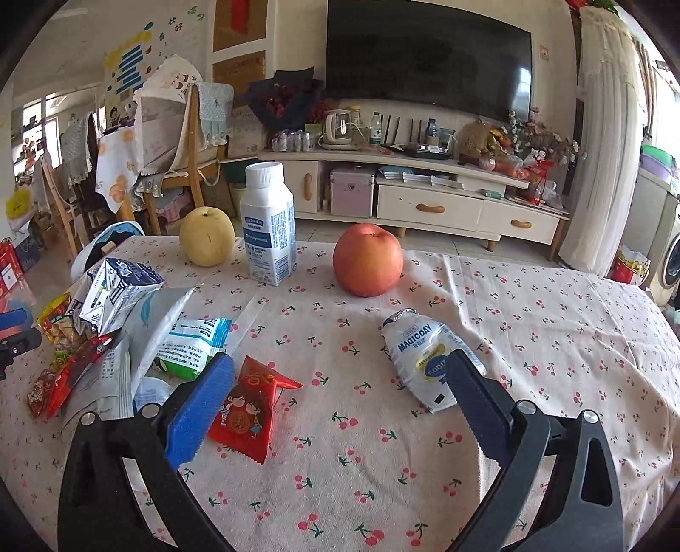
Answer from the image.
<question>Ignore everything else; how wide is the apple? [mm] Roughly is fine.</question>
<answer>Around 77 millimeters</answer>
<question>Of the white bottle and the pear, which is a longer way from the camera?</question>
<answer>The pear</answer>
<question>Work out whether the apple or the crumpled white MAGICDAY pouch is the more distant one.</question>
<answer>The apple</answer>
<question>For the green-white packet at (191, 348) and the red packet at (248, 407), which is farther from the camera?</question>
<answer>The green-white packet</answer>
